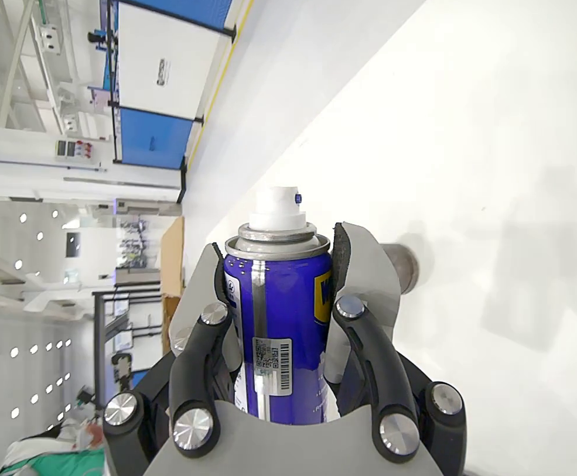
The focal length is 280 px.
viewer distance to the point at (239, 50): 9.2 feet
sensor-to-point at (229, 8) distance: 8.0 feet
the point at (371, 137) distance from viewpoint: 1.0 feet
distance camera to the point at (132, 102): 10.9 feet
